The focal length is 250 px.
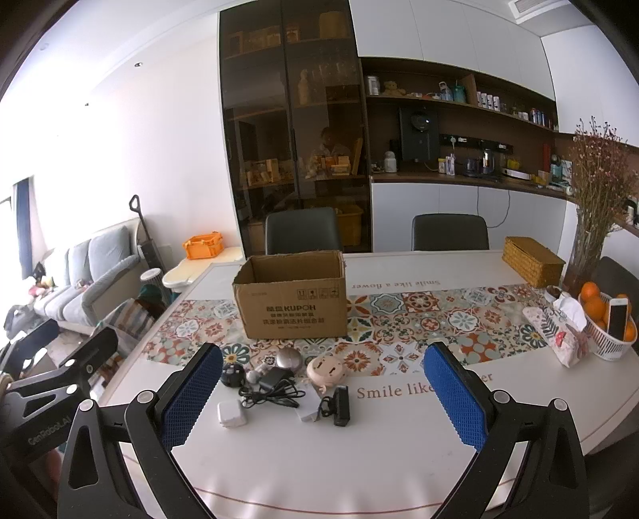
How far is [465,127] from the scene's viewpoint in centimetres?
134.4

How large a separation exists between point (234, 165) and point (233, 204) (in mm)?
250

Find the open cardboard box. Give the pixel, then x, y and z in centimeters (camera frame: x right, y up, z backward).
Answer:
(294, 306), at (-6.0, -6.4, -49.9)

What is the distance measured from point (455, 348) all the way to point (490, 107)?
167.0cm

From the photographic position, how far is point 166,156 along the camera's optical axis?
63.94 inches

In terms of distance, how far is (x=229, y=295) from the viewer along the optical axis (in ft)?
2.476

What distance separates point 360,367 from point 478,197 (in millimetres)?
1284

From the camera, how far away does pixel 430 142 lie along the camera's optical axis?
138.9cm

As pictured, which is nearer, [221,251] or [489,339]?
[489,339]

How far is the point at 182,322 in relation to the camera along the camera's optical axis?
2.069 feet

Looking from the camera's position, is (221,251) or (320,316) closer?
(320,316)

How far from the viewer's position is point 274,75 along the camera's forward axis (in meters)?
1.062

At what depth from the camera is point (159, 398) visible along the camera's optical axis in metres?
0.065

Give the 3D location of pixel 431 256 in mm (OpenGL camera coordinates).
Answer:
(416, 69, -879)

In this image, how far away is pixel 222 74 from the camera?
1.048 metres

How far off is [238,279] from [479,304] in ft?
2.059

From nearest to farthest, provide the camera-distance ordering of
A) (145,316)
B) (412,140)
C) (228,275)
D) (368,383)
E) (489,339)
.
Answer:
(368,383), (489,339), (145,316), (228,275), (412,140)

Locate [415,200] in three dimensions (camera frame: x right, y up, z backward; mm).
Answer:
(509, 414, -1256)
